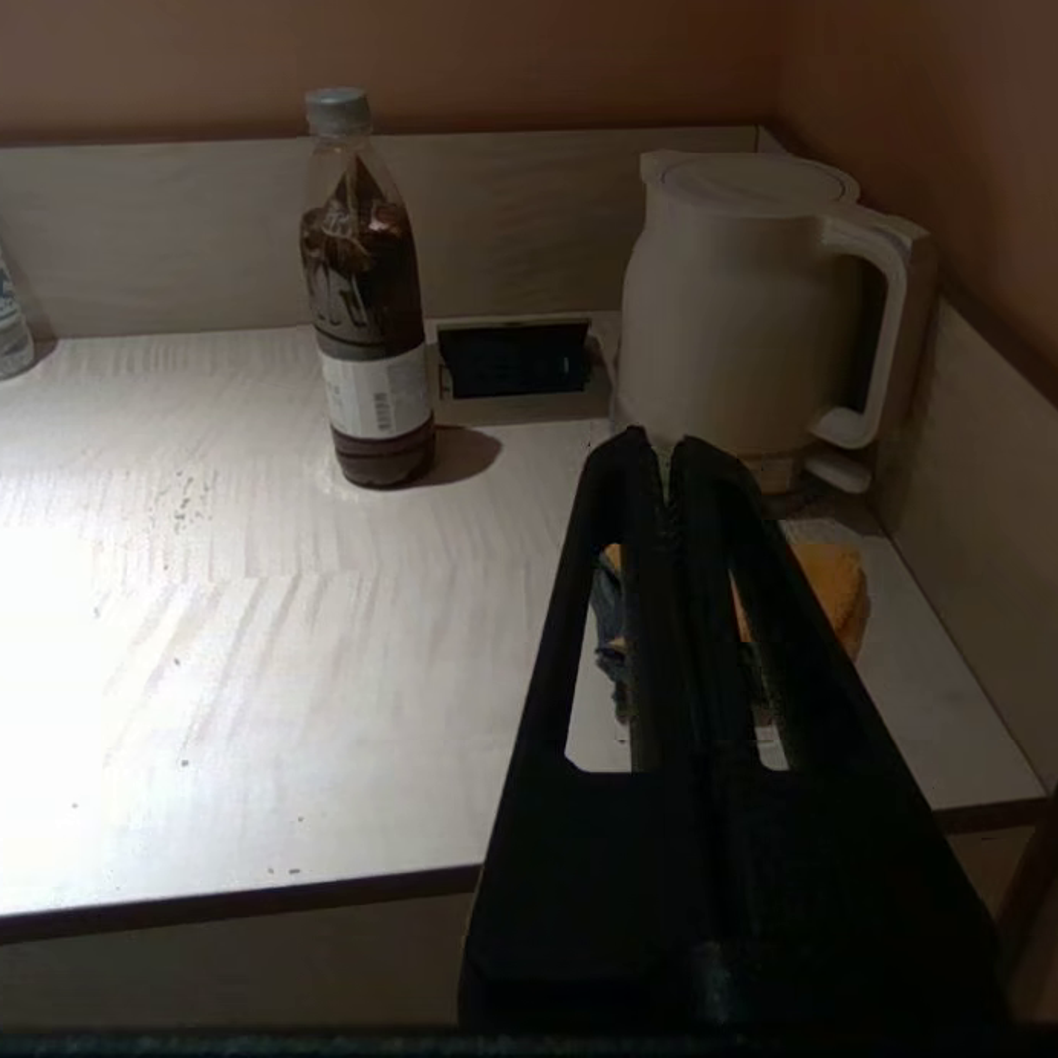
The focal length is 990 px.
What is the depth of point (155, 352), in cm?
79.0
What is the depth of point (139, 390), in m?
0.738
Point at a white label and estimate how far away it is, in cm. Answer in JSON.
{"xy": [376, 390], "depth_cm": 59.3}
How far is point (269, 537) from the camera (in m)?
0.595
